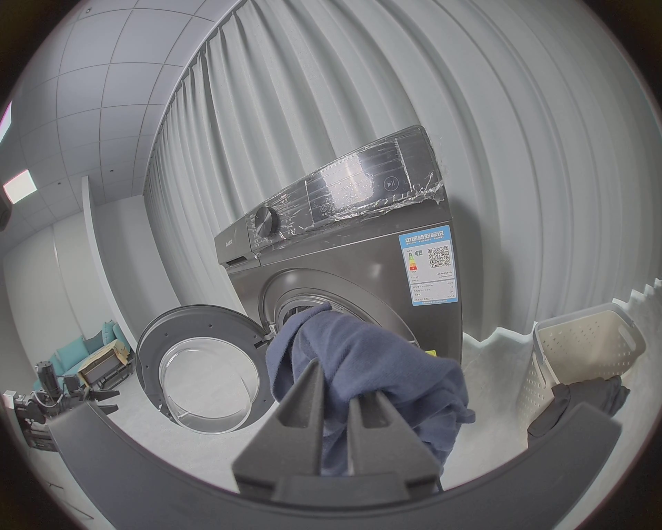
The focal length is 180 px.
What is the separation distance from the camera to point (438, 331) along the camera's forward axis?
25.0cm

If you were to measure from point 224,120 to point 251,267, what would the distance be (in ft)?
4.124

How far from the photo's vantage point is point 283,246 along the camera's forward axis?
337mm

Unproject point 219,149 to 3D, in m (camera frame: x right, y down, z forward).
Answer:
(-0.835, -0.850, 1.046)

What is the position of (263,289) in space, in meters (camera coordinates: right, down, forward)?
(-0.177, 0.065, 0.447)

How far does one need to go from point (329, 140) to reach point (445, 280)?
2.770 feet

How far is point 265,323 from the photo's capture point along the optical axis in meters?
0.523

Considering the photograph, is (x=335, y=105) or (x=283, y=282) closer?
(x=283, y=282)

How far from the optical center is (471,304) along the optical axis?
698 millimetres

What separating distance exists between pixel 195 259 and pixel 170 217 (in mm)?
849

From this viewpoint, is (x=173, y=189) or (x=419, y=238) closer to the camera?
(x=419, y=238)

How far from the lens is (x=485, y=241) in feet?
1.852

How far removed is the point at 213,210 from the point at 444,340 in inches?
64.12

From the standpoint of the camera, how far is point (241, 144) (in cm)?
93.7

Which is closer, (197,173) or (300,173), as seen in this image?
(300,173)

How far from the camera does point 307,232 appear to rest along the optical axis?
0.292m

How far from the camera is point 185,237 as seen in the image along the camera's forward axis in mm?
1760

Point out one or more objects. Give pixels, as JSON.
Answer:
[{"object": "laundry basket", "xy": [585, 345]}]
